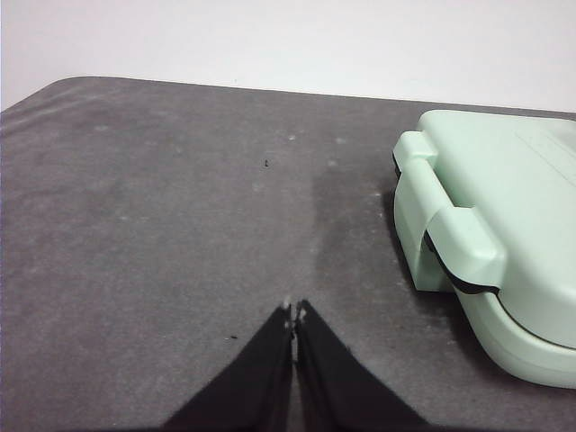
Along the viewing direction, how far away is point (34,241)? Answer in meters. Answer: 0.312
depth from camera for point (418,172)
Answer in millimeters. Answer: 301
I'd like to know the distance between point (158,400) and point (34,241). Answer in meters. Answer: 0.176
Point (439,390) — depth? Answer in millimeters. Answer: 234
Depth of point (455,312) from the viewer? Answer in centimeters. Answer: 28.6
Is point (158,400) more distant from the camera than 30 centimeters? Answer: No
